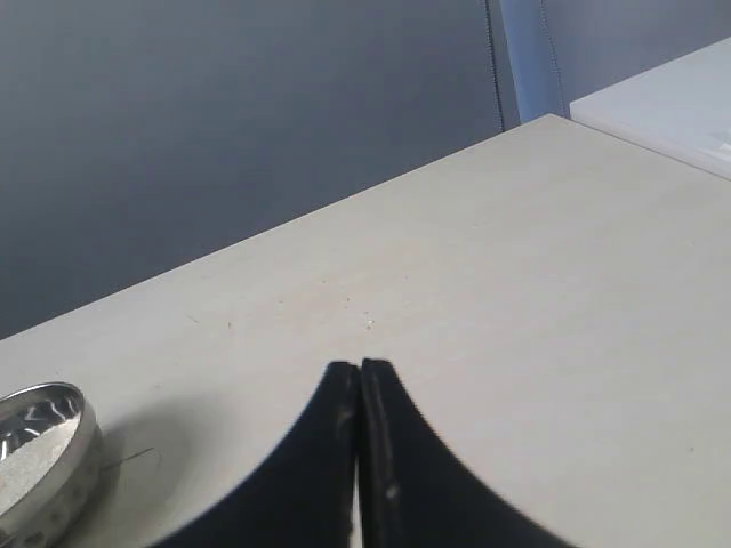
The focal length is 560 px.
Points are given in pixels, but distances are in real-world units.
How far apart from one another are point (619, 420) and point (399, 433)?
26.8 centimetres

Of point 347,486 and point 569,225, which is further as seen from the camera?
point 569,225

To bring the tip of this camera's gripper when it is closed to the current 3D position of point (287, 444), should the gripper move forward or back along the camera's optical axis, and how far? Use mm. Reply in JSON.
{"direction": "back", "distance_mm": 37}

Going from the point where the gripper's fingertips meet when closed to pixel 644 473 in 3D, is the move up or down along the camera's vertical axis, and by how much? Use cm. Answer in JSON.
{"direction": "down", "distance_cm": 7.8}

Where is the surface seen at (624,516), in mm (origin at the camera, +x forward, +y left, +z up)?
(267, -122, -125)

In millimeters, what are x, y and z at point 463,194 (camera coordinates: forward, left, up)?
(594, -105, 59)

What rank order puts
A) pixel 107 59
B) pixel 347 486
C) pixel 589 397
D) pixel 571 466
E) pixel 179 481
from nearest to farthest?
pixel 347 486 → pixel 571 466 → pixel 589 397 → pixel 179 481 → pixel 107 59

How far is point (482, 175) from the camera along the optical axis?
61.8 cm

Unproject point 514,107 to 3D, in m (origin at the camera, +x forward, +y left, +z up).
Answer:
(0.983, -0.262, 0.248)

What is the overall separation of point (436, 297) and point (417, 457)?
0.379 metres

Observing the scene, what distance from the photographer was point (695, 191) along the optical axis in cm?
46.1

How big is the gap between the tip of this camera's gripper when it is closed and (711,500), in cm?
22.8

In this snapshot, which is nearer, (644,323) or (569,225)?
(644,323)

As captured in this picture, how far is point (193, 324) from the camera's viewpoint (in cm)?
54.9

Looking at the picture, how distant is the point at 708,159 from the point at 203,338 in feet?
1.553

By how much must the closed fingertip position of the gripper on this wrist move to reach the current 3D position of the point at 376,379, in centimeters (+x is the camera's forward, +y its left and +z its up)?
(-1.5, -0.3, 0.8)

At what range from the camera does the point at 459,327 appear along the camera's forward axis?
415 millimetres

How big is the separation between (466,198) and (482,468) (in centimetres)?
32.6

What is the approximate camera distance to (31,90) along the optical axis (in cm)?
77.5

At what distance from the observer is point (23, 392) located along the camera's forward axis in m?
0.424

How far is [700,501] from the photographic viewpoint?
26.1 centimetres

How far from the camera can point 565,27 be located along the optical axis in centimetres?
89.8

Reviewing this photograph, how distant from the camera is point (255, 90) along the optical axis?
0.859m

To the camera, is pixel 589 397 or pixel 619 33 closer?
pixel 589 397

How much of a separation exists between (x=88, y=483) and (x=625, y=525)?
0.313 m

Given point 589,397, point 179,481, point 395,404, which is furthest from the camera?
point 179,481

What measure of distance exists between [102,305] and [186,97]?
1.121 ft
